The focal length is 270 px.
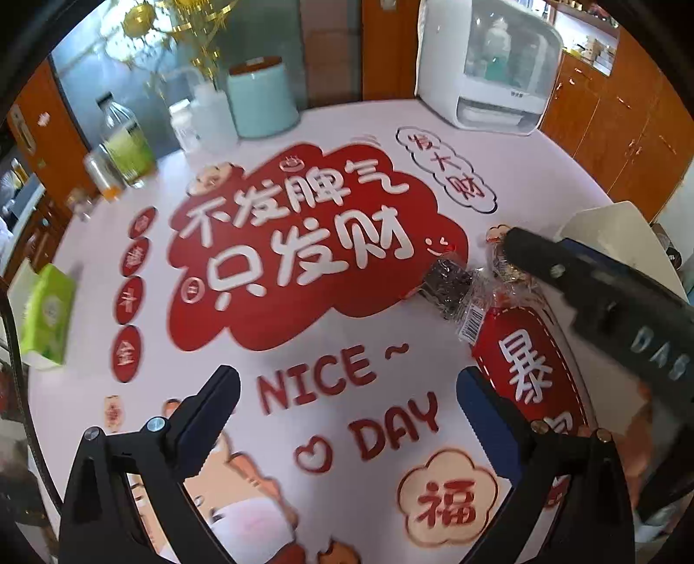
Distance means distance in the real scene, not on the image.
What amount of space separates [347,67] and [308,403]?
1.853ft

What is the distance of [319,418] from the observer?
177mm

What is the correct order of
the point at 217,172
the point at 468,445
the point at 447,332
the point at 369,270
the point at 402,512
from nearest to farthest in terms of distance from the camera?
the point at 402,512, the point at 468,445, the point at 447,332, the point at 369,270, the point at 217,172

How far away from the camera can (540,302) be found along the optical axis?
0.215 m

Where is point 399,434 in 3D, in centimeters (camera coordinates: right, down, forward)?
(3.9, 10.1, 17.0)

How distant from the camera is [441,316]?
213mm

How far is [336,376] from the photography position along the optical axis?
0.193 meters

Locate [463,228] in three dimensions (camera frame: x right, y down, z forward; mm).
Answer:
(127, -70, 260)

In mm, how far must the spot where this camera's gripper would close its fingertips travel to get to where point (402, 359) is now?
82

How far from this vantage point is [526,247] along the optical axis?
0.092 metres

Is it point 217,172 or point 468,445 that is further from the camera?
point 217,172

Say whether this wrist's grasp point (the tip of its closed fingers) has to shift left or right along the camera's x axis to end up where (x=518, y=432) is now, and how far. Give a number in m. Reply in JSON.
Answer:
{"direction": "right", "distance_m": 0.054}

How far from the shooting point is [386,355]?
19.9 centimetres

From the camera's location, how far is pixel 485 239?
0.252 meters

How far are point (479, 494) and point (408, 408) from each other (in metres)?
0.097

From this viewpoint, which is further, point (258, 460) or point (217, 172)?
point (217, 172)

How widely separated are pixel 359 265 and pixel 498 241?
0.138 m

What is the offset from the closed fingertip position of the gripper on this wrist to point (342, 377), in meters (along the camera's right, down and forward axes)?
(-0.002, 0.027, 0.062)

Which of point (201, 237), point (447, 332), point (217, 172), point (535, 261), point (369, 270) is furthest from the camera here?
point (217, 172)

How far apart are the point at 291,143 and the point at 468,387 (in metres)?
0.390

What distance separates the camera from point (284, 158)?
328 millimetres

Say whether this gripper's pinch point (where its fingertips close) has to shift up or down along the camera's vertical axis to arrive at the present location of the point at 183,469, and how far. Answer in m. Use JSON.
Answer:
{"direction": "down", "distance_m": 0.018}

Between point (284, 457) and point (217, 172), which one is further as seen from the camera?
point (217, 172)

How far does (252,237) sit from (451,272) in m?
0.195

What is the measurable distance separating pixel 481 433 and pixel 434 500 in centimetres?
11.9

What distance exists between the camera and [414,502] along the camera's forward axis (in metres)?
0.144

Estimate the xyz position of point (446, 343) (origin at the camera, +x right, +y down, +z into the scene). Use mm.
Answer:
(81, 40, 202)
